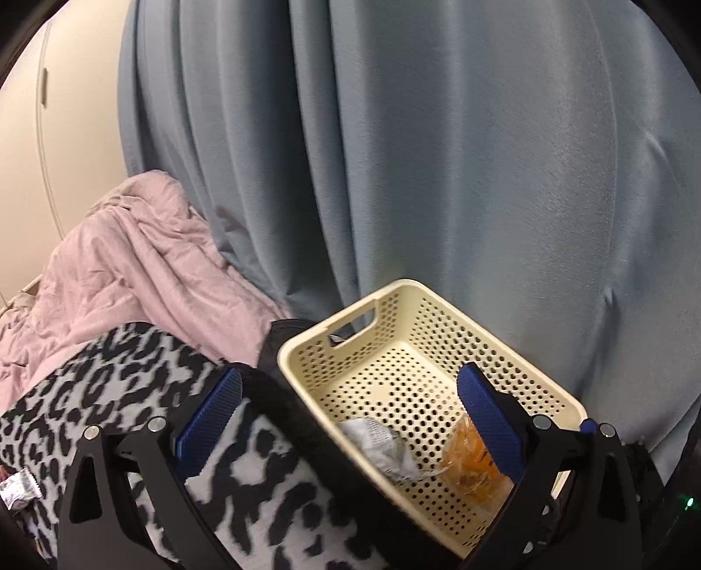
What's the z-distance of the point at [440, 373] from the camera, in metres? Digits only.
0.343
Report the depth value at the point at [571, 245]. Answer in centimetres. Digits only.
15.4
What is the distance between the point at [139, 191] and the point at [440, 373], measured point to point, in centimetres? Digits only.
103.6
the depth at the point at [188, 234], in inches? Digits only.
25.0
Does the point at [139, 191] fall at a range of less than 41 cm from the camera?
no
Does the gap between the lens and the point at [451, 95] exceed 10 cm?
yes
